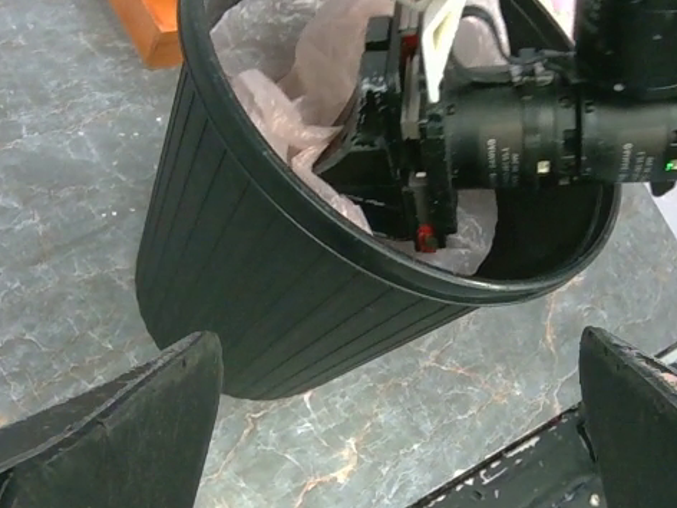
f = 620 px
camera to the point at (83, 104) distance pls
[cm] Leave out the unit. 51.5
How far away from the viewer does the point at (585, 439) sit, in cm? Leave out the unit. 58.3
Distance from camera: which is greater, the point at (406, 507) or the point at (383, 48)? point at (406, 507)
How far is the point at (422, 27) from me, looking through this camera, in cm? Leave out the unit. 23.4
